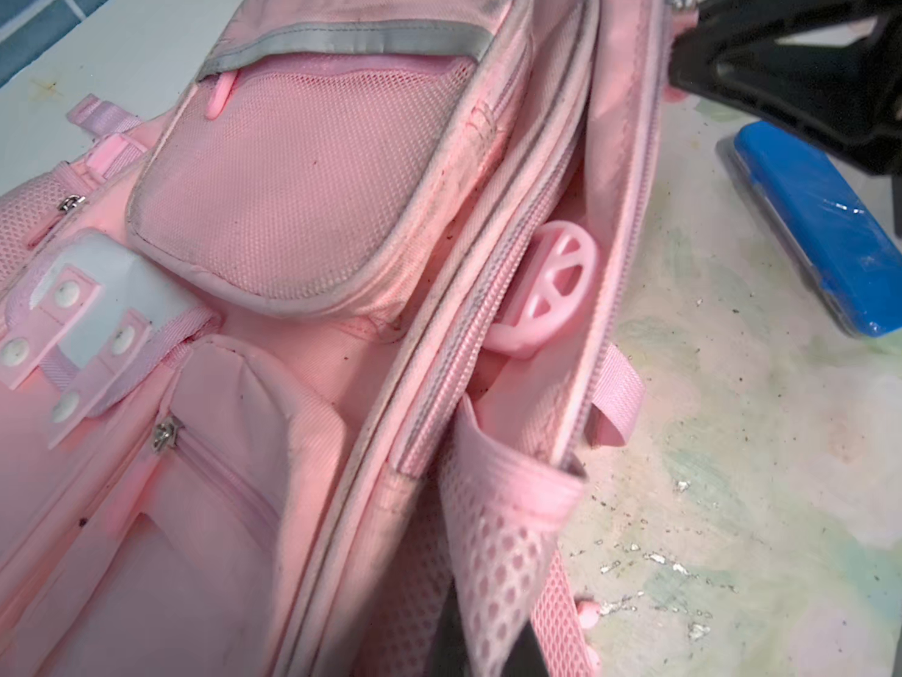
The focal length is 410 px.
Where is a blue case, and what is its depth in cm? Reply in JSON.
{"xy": [830, 229], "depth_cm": 26.5}
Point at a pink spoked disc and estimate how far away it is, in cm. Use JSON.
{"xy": [550, 288], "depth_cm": 9.5}
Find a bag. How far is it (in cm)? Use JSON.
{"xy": [316, 197], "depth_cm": 14.3}
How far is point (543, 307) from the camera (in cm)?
9.6
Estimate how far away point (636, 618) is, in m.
0.212
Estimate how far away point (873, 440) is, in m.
0.240
